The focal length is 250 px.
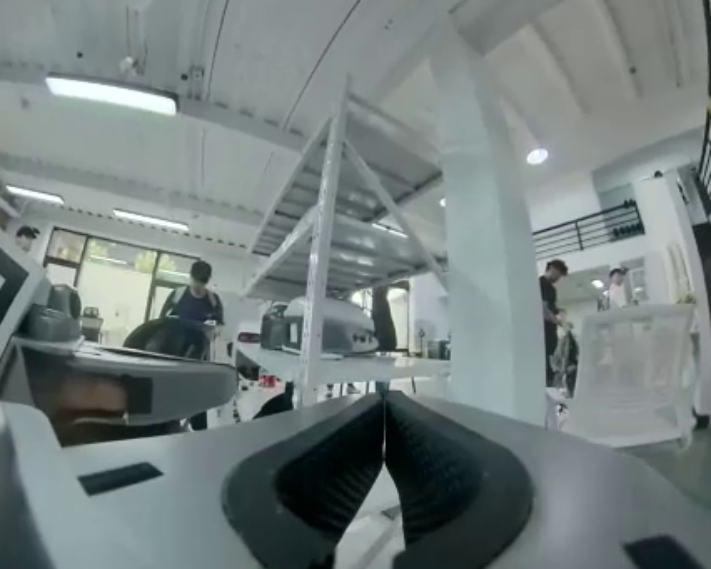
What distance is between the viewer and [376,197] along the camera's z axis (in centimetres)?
130.6

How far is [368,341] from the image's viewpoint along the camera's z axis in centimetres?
117.5

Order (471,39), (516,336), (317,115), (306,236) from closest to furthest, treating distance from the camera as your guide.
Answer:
(516,336) < (306,236) < (471,39) < (317,115)

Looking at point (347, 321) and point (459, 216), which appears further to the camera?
point (347, 321)

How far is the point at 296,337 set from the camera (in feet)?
3.51

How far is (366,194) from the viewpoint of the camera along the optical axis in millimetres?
1284

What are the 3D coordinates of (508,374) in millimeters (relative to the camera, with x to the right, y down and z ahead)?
(387, 239, 566)

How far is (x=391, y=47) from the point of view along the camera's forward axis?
1.25m

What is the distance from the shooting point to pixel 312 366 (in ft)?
1.79

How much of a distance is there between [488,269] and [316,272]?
478 mm

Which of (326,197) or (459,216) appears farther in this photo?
(459,216)

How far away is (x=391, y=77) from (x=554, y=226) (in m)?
5.17

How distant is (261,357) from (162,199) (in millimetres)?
3396

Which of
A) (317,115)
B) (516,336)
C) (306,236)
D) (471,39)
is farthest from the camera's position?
(317,115)

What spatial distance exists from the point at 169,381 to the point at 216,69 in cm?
230.3

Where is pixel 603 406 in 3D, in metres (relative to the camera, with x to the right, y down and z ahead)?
(0.827, 0.438, 0.583)

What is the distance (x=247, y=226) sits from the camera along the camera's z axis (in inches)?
144.99

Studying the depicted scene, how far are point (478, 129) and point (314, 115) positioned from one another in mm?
1638

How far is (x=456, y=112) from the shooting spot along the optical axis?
84.2 cm

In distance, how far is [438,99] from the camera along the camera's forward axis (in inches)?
37.21

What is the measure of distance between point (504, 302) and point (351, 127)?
31.01 inches

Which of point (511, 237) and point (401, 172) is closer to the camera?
point (511, 237)

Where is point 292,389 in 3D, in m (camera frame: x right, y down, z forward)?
(-0.152, 0.251, 0.582)
